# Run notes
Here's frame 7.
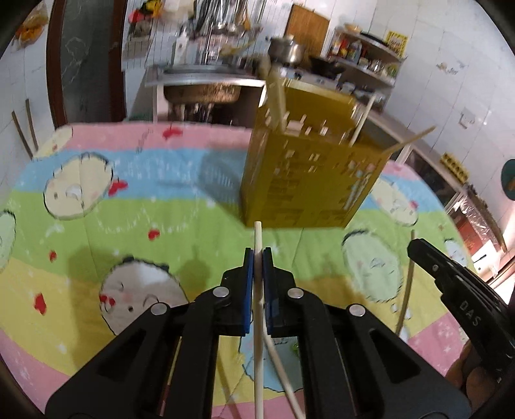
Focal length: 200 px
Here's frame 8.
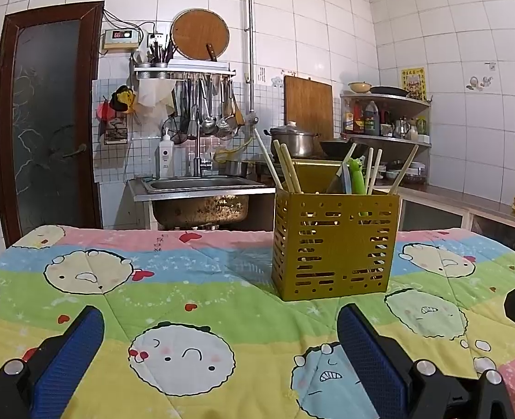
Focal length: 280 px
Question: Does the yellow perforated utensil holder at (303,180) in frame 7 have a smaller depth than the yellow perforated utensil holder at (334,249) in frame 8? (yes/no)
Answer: yes

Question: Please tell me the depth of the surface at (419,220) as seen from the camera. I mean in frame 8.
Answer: 154 centimeters

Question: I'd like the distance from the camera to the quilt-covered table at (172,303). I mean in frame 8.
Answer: 30 centimeters

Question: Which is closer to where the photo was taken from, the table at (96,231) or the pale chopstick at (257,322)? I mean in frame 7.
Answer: the pale chopstick

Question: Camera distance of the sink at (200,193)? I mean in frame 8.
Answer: 109 centimeters

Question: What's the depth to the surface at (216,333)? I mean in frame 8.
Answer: 26 centimeters

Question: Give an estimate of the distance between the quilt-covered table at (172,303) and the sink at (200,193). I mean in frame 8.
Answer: 82 centimeters

